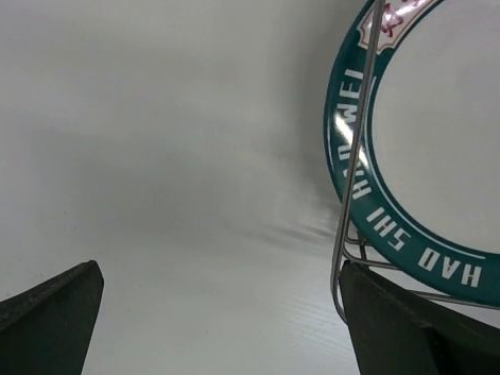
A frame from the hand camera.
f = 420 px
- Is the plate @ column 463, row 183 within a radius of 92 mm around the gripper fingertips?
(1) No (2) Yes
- (1) No
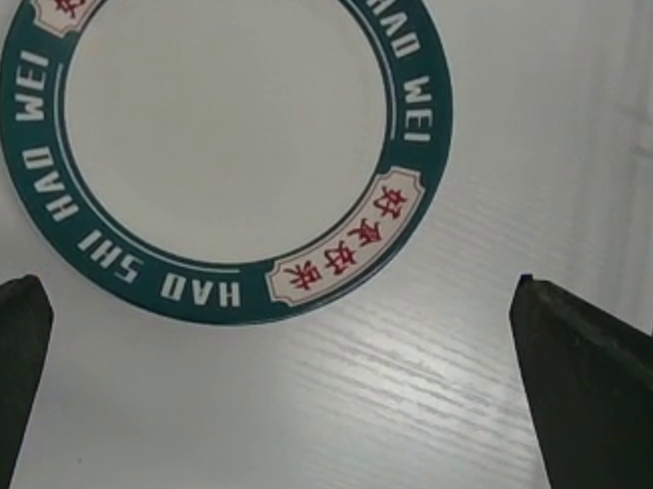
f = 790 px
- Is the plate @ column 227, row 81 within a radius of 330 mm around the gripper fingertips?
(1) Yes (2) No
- (1) Yes
